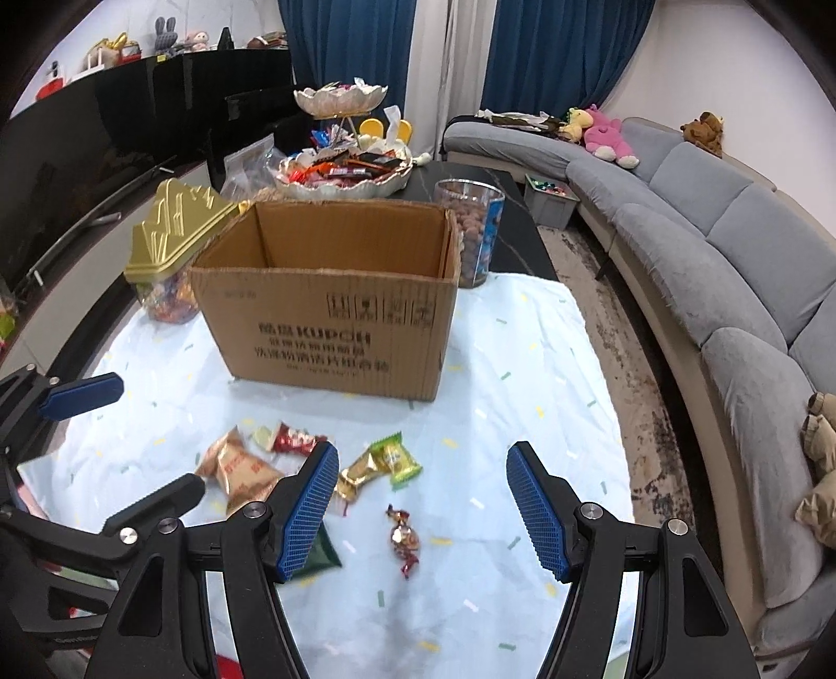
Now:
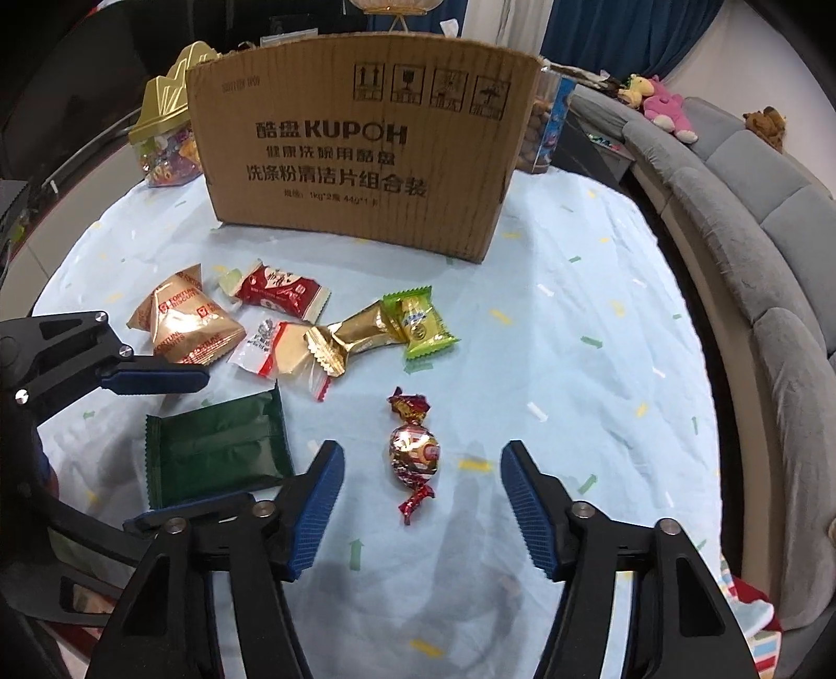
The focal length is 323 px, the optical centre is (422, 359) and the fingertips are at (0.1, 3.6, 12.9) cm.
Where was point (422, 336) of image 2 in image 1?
[399, 469]
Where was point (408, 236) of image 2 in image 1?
[380, 391]
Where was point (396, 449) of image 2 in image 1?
[394, 540]
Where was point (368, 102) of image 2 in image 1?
[340, 318]
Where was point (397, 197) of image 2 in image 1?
[369, 372]
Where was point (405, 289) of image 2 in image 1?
[384, 436]
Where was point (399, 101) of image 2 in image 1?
[362, 318]
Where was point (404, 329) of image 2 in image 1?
[388, 465]
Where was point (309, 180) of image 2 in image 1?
[304, 361]
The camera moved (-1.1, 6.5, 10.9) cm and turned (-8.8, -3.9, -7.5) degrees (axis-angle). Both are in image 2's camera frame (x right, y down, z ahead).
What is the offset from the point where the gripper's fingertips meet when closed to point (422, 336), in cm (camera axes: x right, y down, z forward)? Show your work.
Match in image 1: (399, 469)
Lens distortion: too large to triangulate
Depth ≈ 17.8 cm
Right of the camera = (x - centre x) · depth / focal length = (422 - 422) · 17.8 / 323 = 0.0 cm
Down from the camera = (y - centre y) · depth / focal length = (336 - 359) · 17.8 / 323 = -1.3 cm
Offset = (right, down, depth) - fingertips = (0.0, -1.3, 17.8) - (0.1, 3.6, 12.9) = (-0.1, -4.9, 4.9) cm
Is that point where the fingertips would close? no
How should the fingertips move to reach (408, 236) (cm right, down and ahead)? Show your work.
Match in image 1: (380, 391)
Lens distortion: too large to triangulate
Depth ≈ 21.4 cm
Right of the camera ≈ -1.0 cm
Down from the camera ≈ -8.6 cm
Offset = (right, down, depth) - fingertips = (-1.0, -8.6, 21.4) - (0.1, 3.6, 12.9) = (-1.1, -12.2, 8.5) cm
Is that point where the fingertips would close? no
